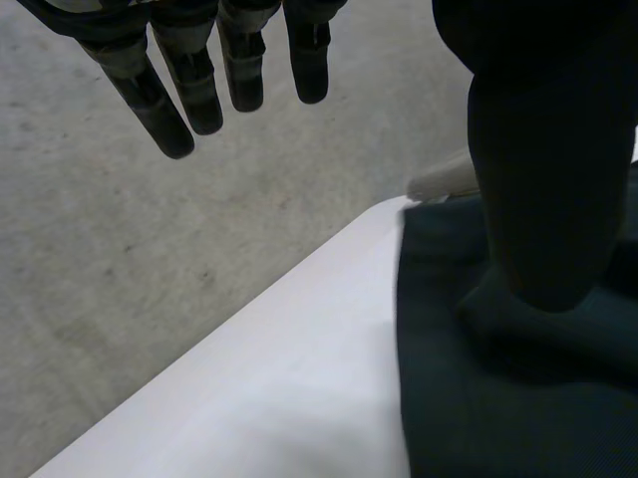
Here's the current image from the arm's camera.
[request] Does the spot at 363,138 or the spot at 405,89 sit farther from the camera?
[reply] spot at 405,89
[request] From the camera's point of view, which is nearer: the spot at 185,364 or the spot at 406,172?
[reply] spot at 185,364
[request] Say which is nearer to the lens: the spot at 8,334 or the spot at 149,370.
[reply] spot at 8,334
